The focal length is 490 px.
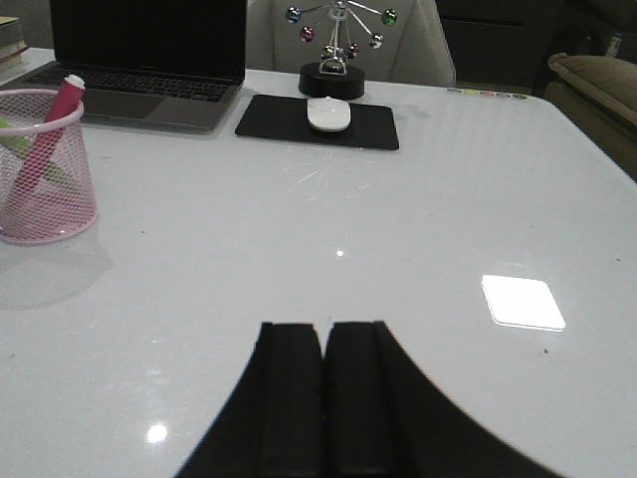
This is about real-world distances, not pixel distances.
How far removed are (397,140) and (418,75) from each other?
0.344 metres

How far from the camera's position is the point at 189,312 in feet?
1.135

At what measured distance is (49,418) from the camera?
10.64 inches

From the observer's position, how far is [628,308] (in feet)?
1.272

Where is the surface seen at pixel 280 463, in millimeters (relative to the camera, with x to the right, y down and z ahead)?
(-5, 35, 73)

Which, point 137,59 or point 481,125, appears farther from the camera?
point 137,59

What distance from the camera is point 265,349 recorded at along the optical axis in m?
0.104

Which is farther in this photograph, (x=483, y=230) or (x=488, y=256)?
(x=483, y=230)

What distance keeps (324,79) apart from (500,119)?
269mm

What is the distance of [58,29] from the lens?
29.99 inches

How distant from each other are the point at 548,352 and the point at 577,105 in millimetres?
1283

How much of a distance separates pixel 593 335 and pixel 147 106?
561 mm

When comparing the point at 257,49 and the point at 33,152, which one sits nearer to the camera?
the point at 33,152

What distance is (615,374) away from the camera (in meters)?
0.328

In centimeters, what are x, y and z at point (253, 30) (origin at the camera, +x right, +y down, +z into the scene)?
(-11.9, -37.8, 94.6)

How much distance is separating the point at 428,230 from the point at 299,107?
1.093 ft

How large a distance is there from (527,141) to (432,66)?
11.77 inches

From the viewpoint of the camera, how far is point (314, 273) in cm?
39.3

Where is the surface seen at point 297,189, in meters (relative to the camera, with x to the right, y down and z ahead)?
(-0.019, -0.039, 0.508)

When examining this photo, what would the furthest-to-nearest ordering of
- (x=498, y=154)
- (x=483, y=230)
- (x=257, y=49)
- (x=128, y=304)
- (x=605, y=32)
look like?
1. (x=605, y=32)
2. (x=257, y=49)
3. (x=498, y=154)
4. (x=483, y=230)
5. (x=128, y=304)

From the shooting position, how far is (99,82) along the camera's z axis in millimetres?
705

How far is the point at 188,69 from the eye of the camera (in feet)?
2.530

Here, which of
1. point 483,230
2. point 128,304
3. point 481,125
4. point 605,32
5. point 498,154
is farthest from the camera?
point 605,32
